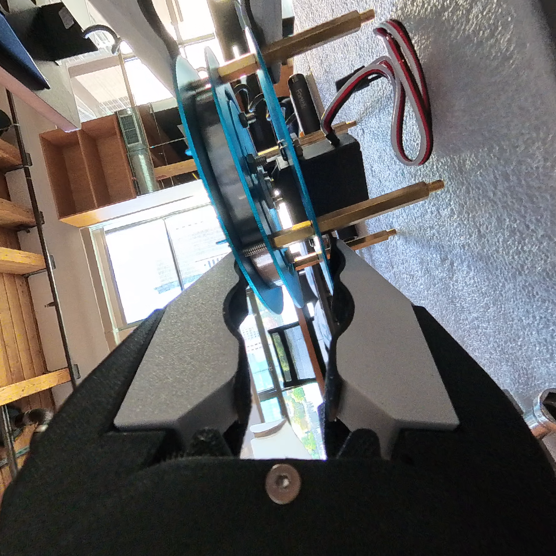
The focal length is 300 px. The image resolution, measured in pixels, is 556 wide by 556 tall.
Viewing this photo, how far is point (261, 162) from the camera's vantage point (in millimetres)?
118

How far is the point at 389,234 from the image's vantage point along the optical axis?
0.536ft

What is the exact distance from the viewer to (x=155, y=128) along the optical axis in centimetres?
331.1

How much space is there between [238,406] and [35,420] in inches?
140.78

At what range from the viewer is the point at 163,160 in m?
3.337

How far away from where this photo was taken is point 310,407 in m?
3.597

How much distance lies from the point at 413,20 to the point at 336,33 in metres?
0.027

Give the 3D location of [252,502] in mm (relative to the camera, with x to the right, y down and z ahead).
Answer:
(-3, 35, 49)

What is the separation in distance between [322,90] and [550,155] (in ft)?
0.627

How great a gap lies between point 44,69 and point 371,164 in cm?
82.7

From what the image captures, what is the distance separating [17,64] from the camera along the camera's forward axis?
1.908ft

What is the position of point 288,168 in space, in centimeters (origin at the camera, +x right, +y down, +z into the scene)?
(0.6, -4.6, 12.5)

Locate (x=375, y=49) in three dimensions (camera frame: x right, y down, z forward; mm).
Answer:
(44, -101, 129)

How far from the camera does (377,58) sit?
0.119m

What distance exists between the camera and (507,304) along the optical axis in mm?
95

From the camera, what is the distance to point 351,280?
0.341 ft

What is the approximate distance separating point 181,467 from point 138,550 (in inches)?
0.44
